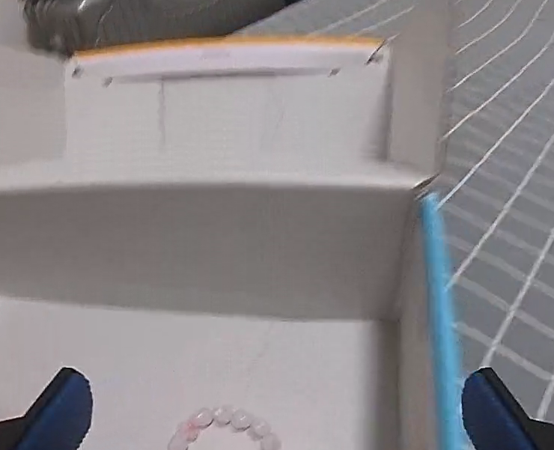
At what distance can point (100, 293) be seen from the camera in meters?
0.31

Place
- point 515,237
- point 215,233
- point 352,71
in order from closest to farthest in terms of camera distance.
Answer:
point 215,233 → point 515,237 → point 352,71

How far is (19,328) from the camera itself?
0.32 m

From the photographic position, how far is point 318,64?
427mm

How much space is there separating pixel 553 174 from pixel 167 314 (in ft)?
1.33

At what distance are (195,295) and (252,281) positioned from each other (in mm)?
44

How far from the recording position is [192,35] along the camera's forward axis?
72.5 cm

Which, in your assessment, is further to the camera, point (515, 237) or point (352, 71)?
point (352, 71)

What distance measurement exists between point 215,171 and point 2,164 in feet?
0.81

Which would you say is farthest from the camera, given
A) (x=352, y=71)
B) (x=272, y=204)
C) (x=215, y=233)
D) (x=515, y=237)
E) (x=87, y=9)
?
(x=87, y=9)

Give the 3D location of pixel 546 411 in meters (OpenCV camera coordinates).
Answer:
(0.175, 0.119, 0.244)

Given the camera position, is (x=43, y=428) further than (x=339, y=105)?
No

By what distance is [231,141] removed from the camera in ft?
1.48

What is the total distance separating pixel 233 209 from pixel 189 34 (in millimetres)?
588

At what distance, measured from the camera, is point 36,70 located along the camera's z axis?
1.325ft

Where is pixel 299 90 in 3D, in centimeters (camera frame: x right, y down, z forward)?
(2.1, -13.1, 43.5)

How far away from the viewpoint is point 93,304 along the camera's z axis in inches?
12.82

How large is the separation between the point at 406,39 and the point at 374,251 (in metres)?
0.19

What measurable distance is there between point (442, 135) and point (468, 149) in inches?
11.12

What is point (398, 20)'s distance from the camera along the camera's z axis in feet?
2.37

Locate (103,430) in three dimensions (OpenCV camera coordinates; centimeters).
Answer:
(-11.2, 13.0, 26.0)

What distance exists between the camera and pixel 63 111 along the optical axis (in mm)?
461

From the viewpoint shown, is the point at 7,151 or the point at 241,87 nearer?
the point at 7,151
